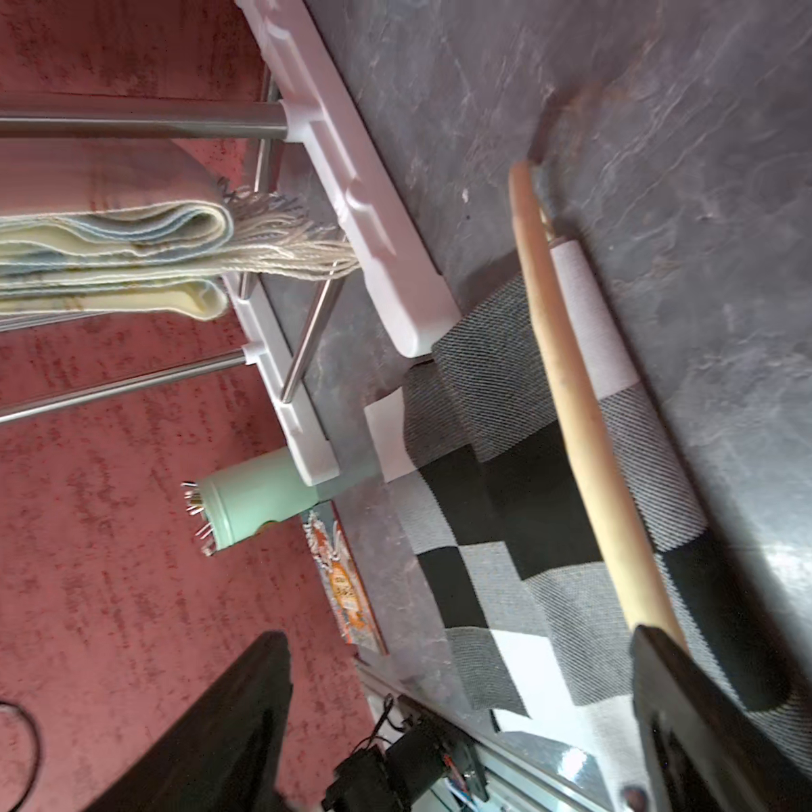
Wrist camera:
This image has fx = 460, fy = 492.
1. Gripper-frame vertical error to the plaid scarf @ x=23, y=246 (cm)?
4.7 cm up.
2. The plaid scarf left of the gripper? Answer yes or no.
Yes.
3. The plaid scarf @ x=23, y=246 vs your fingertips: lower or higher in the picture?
Higher.
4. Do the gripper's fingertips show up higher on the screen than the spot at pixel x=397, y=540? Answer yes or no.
No.
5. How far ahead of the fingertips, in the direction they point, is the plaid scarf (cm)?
18.3 cm.
